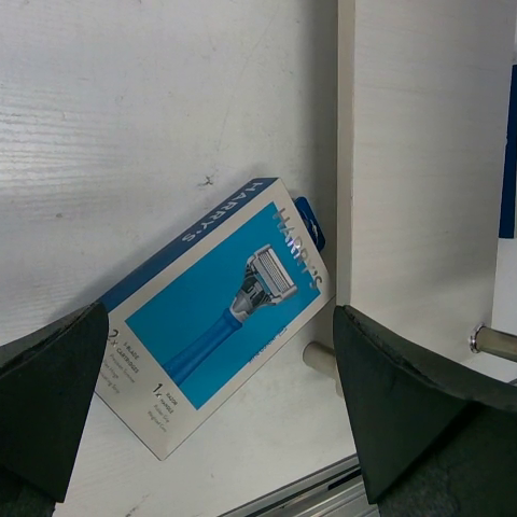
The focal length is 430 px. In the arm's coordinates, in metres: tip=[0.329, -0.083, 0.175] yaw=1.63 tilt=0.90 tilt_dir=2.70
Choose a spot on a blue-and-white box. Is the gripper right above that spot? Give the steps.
Blue-and-white box: pixel (210, 307)
Where the gripper would land: (111, 261)
Offset right in the picture ≈ 0.059 m
Offset up in the picture ≈ -0.032 m
Picture right, in the arm's axes = (cos(yaw), sin(yaw)) = (cos(1.63), sin(1.63)) = (-0.059, 0.998)
Picture up, in the arm's axes = (-sin(yaw), cos(yaw)) = (-0.998, -0.059)
Move = offset right × picture right + offset up × picture up = 0.059 × (-0.059, 0.998) + (-0.032) × (-0.998, -0.059) = (0.028, 0.061) m
Goal = tip + move = (0.329, -0.083) + (0.028, 0.061) = (0.357, -0.022) m
Length of the move = √(0.028² + 0.061²) = 0.067 m
Lined up (within 0.02 m)? 0.067 ≥ 0.02, so no
